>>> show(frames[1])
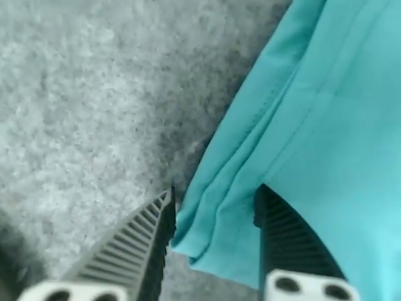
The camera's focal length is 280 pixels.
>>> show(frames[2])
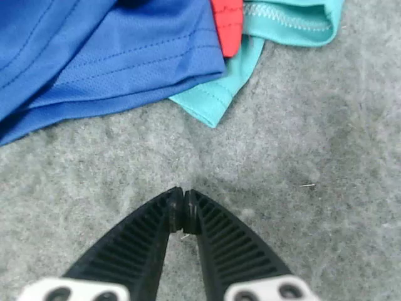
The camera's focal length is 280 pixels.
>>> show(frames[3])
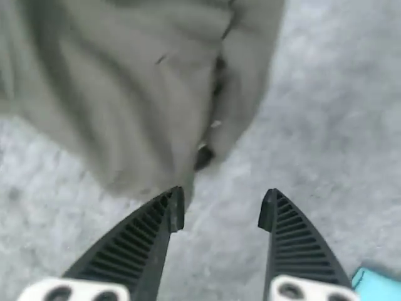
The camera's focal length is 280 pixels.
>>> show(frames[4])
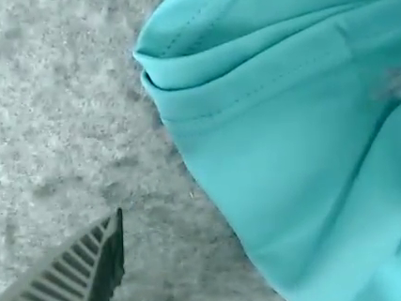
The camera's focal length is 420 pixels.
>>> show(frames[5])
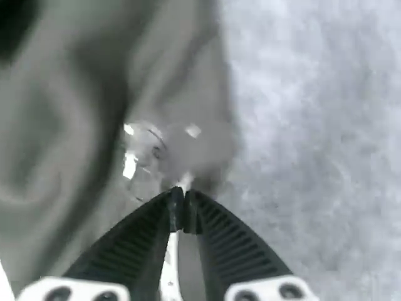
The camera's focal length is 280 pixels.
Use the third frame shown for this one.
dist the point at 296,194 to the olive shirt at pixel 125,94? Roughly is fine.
15 centimeters
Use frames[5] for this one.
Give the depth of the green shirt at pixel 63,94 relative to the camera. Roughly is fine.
11 centimeters
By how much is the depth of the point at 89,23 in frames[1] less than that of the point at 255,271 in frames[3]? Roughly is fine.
14 centimeters
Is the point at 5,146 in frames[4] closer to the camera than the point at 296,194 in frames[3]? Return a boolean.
true
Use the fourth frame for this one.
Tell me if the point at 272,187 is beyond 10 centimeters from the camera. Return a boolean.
true
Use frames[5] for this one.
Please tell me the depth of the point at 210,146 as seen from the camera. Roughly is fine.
13 centimeters
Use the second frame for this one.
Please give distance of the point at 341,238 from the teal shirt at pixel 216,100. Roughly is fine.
9 centimeters
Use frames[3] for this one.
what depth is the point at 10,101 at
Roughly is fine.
19 centimeters
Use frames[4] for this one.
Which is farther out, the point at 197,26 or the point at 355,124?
the point at 355,124
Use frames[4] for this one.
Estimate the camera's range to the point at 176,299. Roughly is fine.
20 centimeters
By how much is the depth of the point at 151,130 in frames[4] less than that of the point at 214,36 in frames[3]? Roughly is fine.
3 centimeters
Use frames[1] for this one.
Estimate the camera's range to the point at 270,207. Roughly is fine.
11 centimeters
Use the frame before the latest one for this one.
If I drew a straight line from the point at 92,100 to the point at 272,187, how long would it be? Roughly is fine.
8 centimeters
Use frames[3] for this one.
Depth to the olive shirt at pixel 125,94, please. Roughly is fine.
19 centimeters
